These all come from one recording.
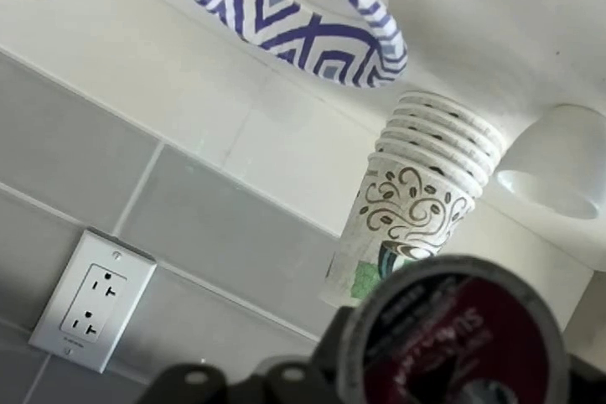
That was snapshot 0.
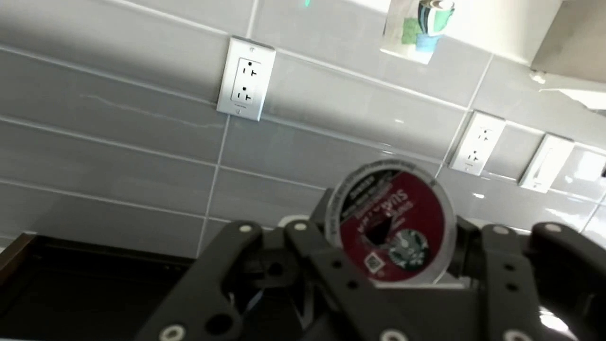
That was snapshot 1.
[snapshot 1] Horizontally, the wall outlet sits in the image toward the right.
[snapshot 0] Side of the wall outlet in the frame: left.
